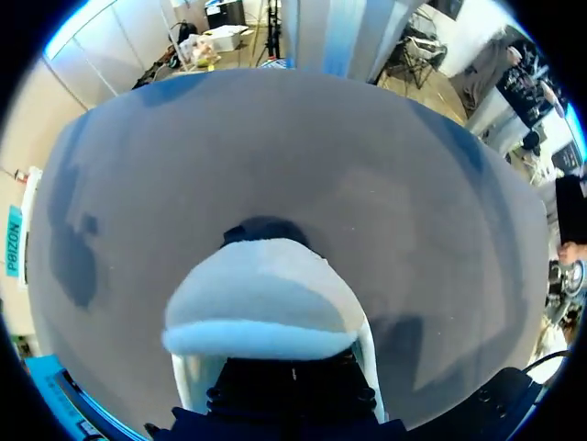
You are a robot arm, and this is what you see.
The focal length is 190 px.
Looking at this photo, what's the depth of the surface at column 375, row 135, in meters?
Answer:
About 0.177 meters from the camera.
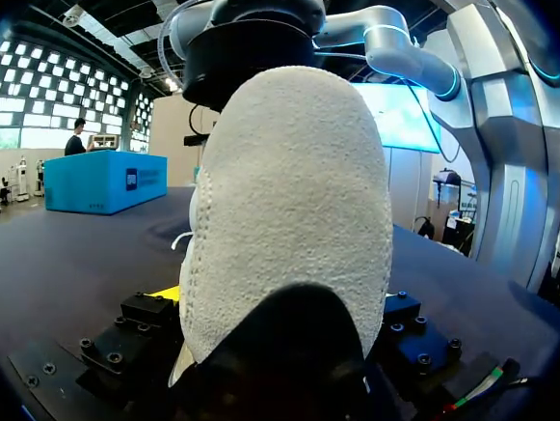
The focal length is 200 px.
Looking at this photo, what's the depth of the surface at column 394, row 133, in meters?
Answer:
About 1.581 meters from the camera.
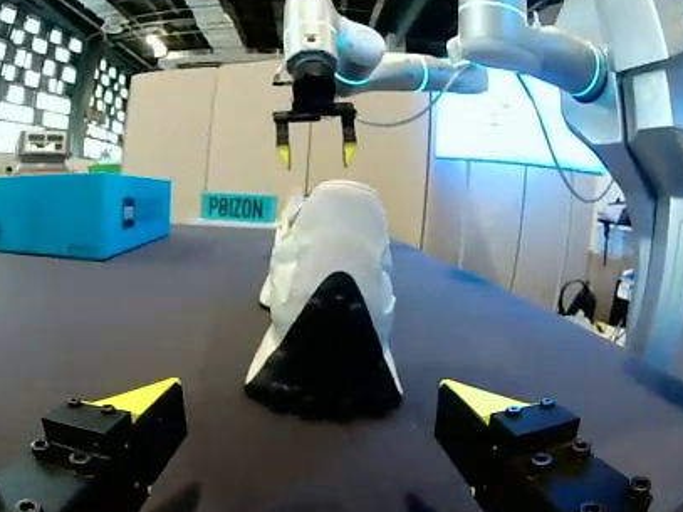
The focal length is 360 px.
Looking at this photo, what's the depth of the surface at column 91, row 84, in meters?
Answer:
About 4.961 meters from the camera.
